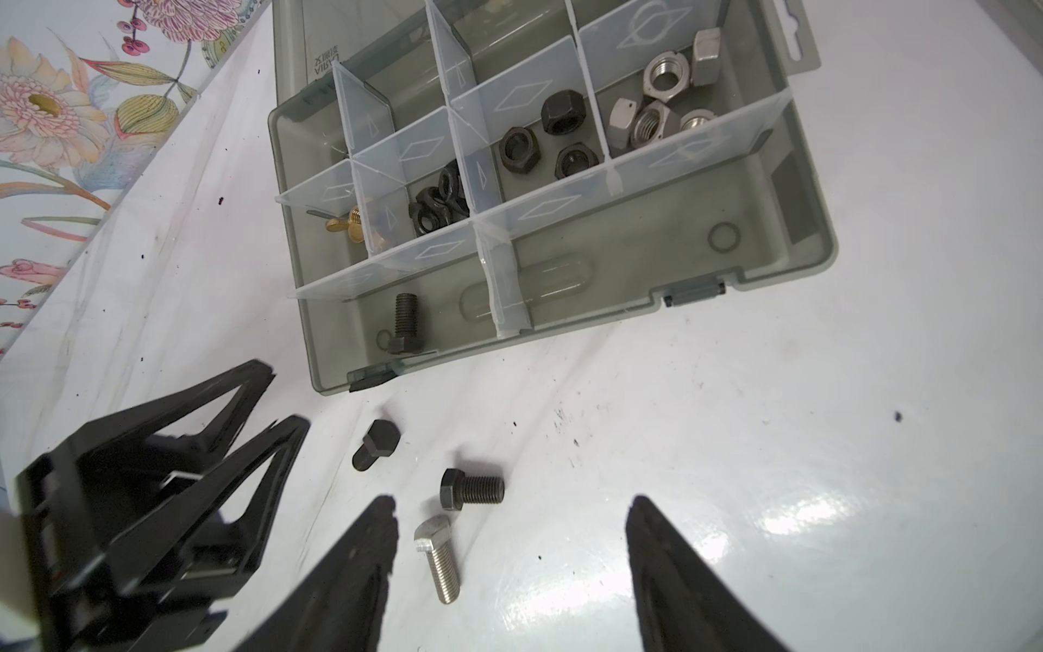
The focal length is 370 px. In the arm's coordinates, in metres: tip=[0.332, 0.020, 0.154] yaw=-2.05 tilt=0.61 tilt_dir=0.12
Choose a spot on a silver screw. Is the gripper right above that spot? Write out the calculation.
Silver screw: pixel (437, 556)
Going straight down, the gripper lands at: (596, 407)
Offset right in the image ≈ -0.108 m
Offset up in the image ≈ -0.101 m
Image right, in the arm's axes = (cos(yaw), sin(yaw)) = (cos(-2.05), sin(-2.05)) = (-0.461, -0.887)
Image up, in the arm's axes = (-sin(yaw), cos(yaw)) = (0.887, -0.461)
Move = offset right * image right + offset up * image up = -0.108 * (-0.461, -0.887) + (-0.101) * (0.887, -0.461) = (-0.040, 0.142) m
Goal = tip + move = (0.332, 0.020) + (-0.040, 0.142) = (0.292, 0.162) m
Distance to move = sqrt((-0.040)^2 + 0.142^2) = 0.148 m
Lined up (within 0.02 m)? 0.148 >= 0.02, so no
